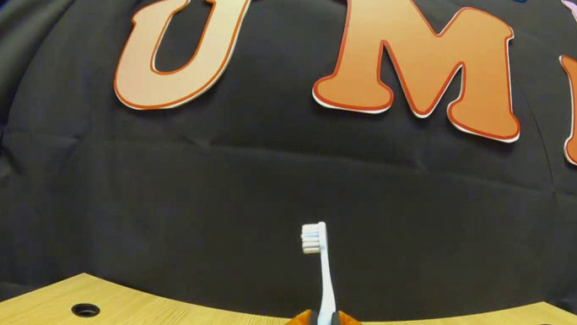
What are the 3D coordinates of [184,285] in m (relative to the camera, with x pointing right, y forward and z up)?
(-0.197, 0.415, -0.241)

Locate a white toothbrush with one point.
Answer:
[328,299]

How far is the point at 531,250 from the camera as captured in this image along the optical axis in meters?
0.35

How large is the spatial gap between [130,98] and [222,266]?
0.38 meters

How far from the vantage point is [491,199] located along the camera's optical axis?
0.37 metres

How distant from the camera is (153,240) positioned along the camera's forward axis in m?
0.42

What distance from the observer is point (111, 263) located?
1.418 ft

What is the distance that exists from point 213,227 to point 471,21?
0.65 meters

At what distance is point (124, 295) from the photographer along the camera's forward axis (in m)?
0.40

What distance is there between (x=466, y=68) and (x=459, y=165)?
203mm

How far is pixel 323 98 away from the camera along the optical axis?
0.40 metres

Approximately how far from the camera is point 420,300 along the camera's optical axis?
375mm

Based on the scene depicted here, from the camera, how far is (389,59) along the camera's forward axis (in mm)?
392

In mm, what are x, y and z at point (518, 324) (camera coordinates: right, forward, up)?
(450, 288, -347)

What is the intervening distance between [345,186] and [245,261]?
0.21m
